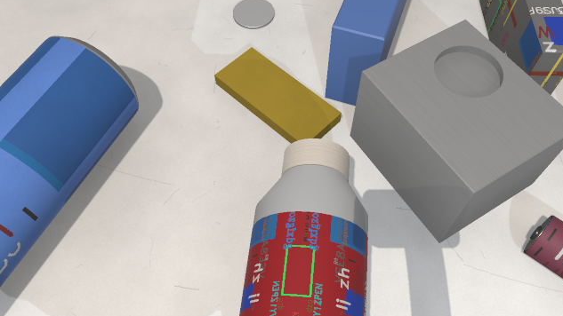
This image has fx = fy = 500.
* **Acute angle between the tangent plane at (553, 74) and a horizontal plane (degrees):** 90
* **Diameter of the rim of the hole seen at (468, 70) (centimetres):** 3.0
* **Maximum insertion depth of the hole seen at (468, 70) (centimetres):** 0.4
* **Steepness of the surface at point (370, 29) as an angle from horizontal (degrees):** 1
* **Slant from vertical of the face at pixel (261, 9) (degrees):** 90
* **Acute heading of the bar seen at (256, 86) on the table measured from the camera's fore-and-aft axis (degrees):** 45
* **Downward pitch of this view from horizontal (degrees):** 58
